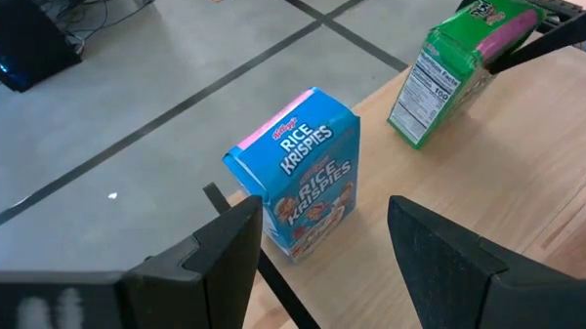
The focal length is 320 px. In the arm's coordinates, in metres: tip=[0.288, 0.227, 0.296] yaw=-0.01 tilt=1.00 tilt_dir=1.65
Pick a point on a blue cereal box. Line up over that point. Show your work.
Blue cereal box: at (291, 163)
Going straight down, the gripper lands at: (346, 307)
Error right in the image ~ -0.019 m
Error up in the image ~ 0.044 m
Image right, in the arm's axes = (cos(yaw), sin(yaw)) = (cos(-0.01), sin(-0.01)) = (1.000, -0.010)
Image up, in the arm's axes = (-sin(yaw), cos(yaw)) = (0.010, 1.000)
Move = error right * image right + error up * image up = -0.019 * (1.000, -0.010) + 0.044 * (0.010, 1.000) = (-0.019, 0.044) m
Goal = tip + move = (0.288, 0.227) + (-0.019, 0.044) = (0.269, 0.271) m
Length of the move = sqrt((-0.019)**2 + 0.044**2) = 0.048 m
Already lined up (within 0.02 m)? 0.048 >= 0.02, so no
